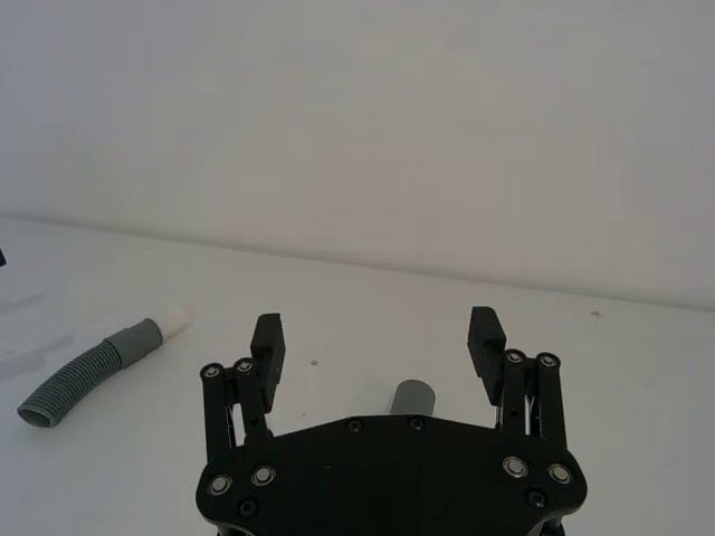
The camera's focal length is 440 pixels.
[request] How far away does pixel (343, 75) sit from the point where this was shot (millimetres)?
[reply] 324 mm
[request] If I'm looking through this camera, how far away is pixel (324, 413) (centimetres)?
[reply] 28 cm
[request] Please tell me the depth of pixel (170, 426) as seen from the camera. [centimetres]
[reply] 26 cm
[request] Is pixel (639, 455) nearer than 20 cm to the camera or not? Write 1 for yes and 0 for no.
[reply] 0
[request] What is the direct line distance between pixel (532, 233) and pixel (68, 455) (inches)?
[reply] 14 in
